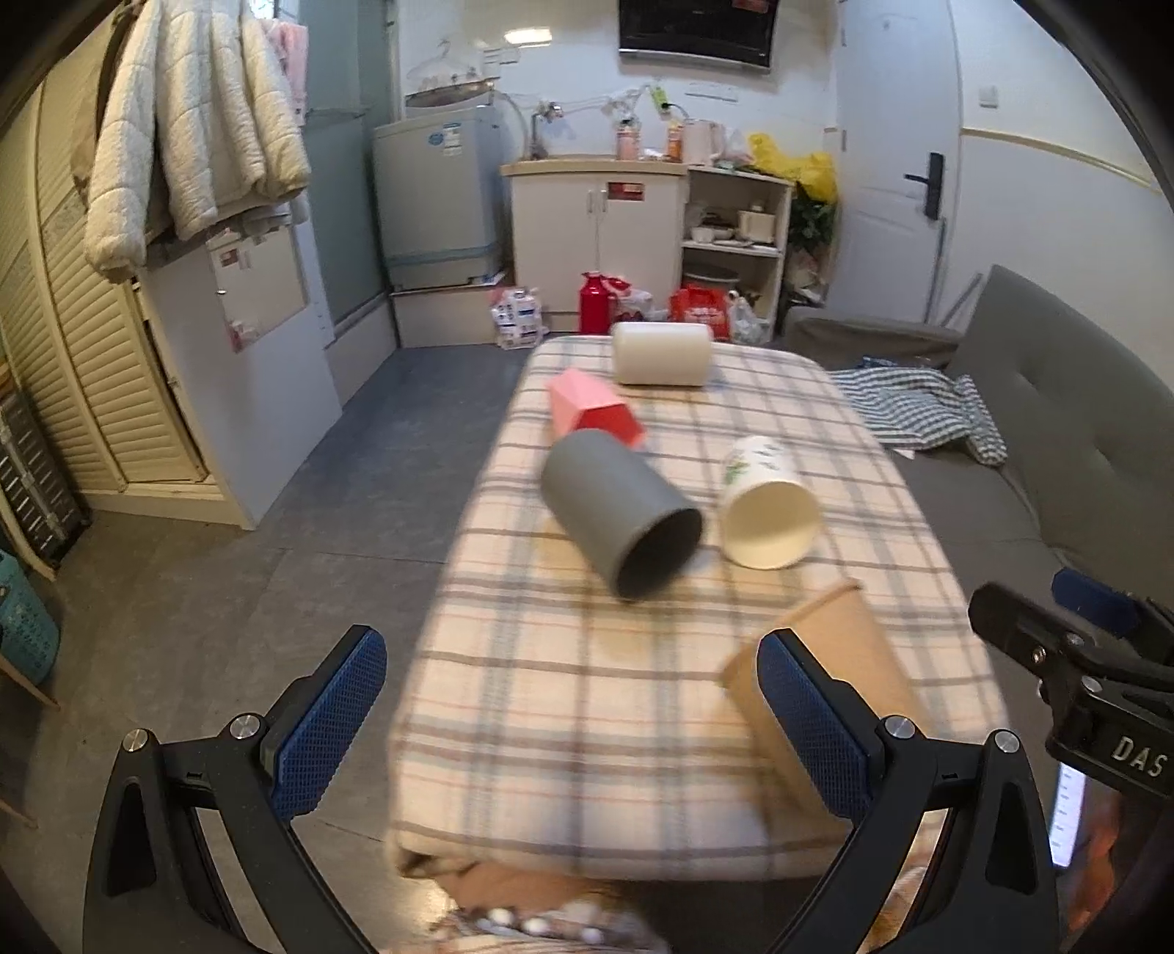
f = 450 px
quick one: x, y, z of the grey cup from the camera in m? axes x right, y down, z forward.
(0.032, 0.010, 0.242)
